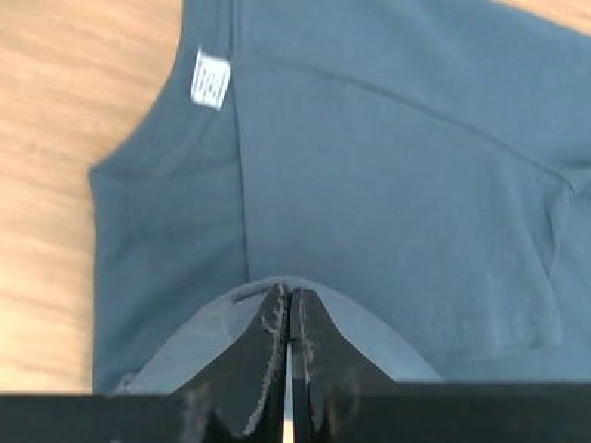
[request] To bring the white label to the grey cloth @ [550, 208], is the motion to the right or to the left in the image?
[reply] Right
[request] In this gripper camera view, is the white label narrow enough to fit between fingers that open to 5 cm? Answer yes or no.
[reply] Yes
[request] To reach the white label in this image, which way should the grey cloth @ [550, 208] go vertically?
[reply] Up
